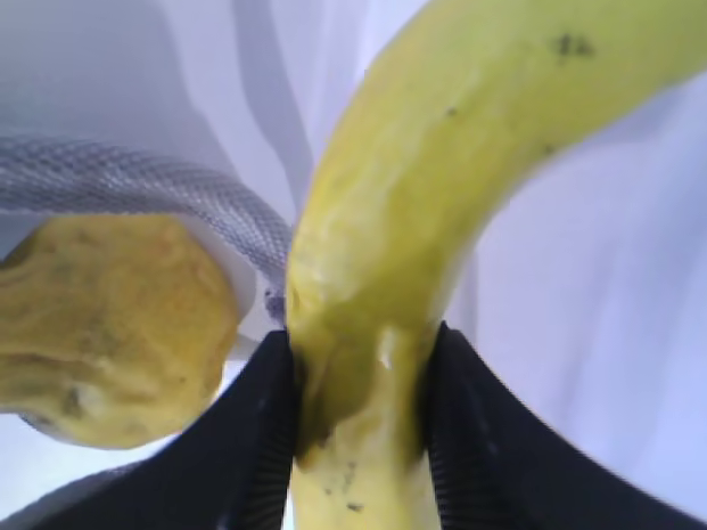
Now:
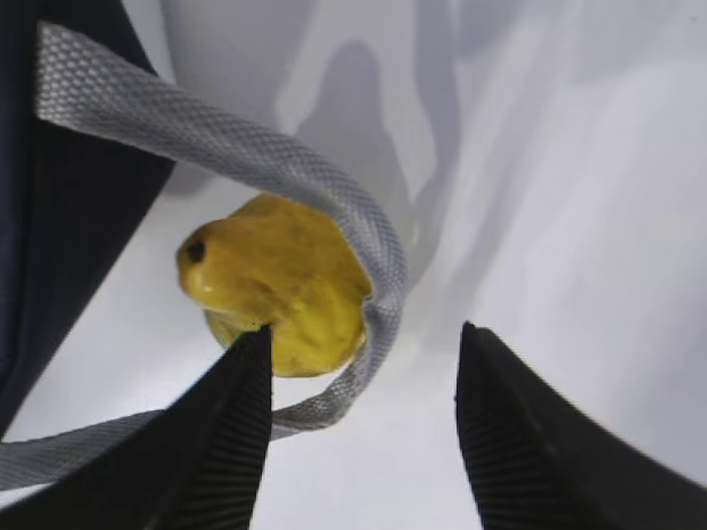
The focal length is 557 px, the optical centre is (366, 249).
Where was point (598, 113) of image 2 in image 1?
[342, 39]
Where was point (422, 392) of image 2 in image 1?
hidden
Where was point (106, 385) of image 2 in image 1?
out of view
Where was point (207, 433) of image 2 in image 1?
on the gripper
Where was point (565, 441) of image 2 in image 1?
on the gripper
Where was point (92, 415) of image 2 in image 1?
out of view
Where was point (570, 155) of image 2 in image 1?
[327, 99]
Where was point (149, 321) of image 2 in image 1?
out of view
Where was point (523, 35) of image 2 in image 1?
out of view
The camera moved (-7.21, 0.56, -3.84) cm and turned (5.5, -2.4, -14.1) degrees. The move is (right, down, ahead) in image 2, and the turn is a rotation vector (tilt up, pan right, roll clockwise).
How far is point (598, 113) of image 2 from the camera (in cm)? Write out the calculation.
In image 1: (342, 39)
Lens distortion: small
Without the rotation = (342, 39) rotated by (-5.5, 2.4, 14.1) degrees = (409, 101)
Parallax in x = 409 - 598 = -189 px
Pixels from centre = 409 - 366 = 43 px
Depth = (focal length × move right - pixels from centre × move ahead) / parallax = (557 × (-7.21) - 43 × (-3.84)) / (-189) = (-4015.97 - (-165.12)) / (-189) = -3850.85 / (-189) = 20.4 cm
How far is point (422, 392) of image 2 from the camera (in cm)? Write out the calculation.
In image 1: hidden, so can't triangulate
Depth by eye ≈ 24.1 cm
